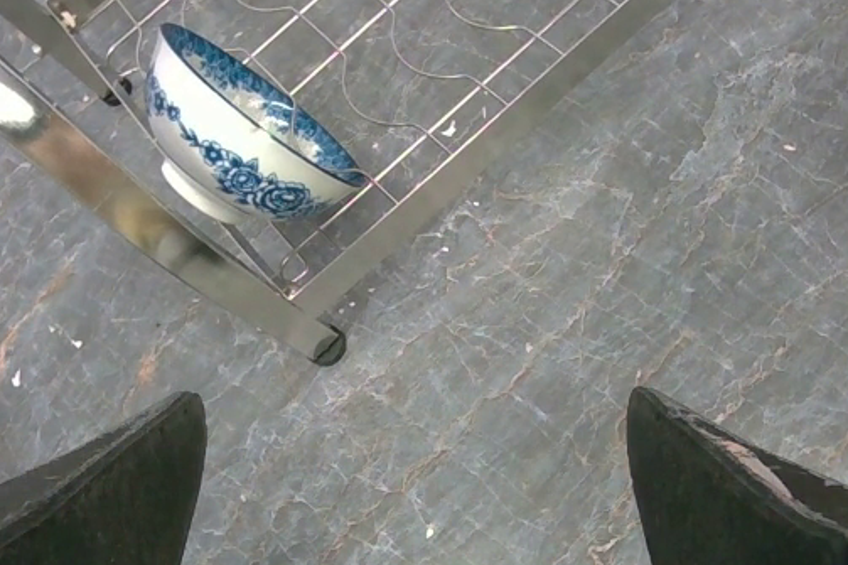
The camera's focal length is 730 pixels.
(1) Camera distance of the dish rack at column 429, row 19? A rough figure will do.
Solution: 46 centimeters.
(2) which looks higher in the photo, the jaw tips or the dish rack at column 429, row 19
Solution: The dish rack at column 429, row 19.
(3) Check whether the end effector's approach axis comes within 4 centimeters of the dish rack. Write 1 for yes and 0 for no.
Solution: 0
